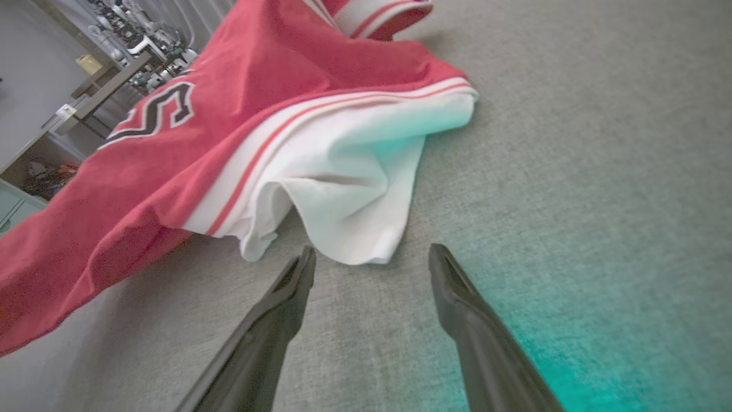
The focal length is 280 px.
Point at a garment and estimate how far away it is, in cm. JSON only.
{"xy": [295, 118], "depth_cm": 12.6}
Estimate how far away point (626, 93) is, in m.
0.112
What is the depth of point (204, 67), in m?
0.163
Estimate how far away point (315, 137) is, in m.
0.120
